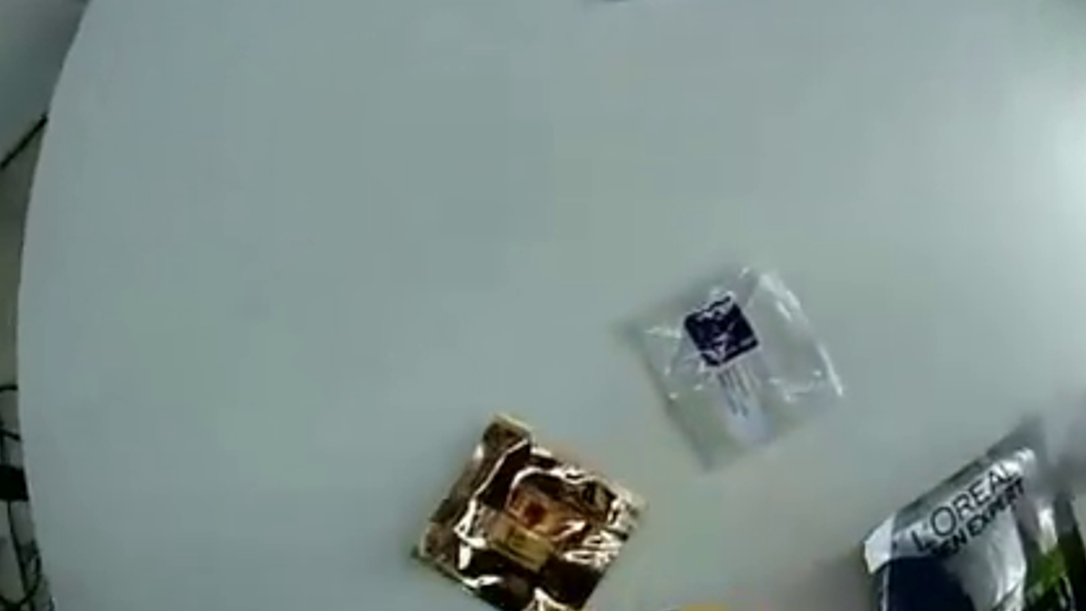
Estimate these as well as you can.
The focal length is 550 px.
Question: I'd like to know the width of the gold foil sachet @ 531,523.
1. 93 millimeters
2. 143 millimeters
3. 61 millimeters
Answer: 3

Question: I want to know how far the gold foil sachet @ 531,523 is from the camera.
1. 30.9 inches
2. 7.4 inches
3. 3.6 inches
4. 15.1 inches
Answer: 2

